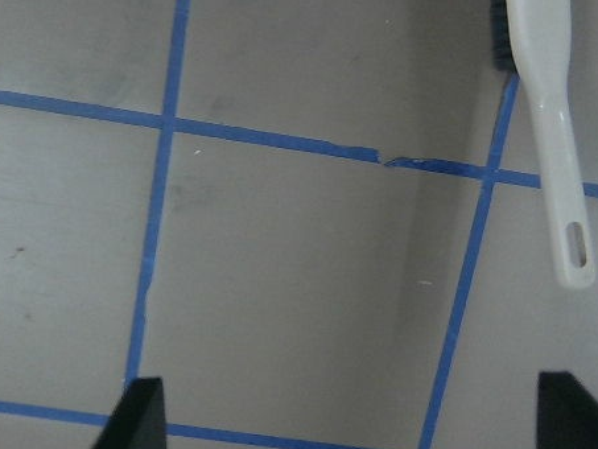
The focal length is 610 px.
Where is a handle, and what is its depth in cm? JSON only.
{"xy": [570, 239], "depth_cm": 38.8}
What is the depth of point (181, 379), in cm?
47.2
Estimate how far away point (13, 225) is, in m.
0.44
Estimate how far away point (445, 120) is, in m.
0.44
